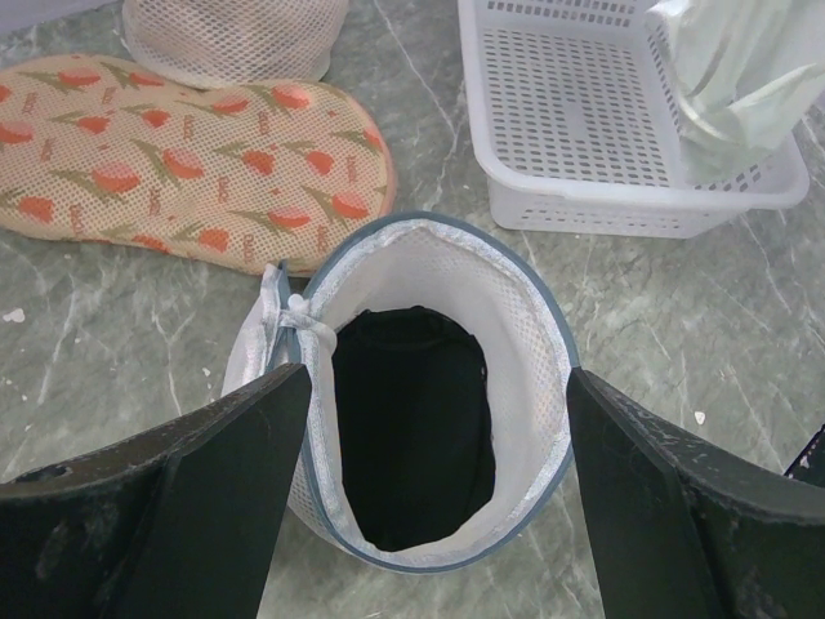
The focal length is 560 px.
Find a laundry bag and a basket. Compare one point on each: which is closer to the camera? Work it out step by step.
Laundry bag: at (422, 270), depth ≈ 33.6 cm
Basket: at (572, 108), depth ≈ 55.9 cm
Comparison: 33.6 < 55.9
Answer: laundry bag
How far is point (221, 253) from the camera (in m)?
0.389
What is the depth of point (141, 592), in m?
0.073
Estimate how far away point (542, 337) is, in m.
0.307
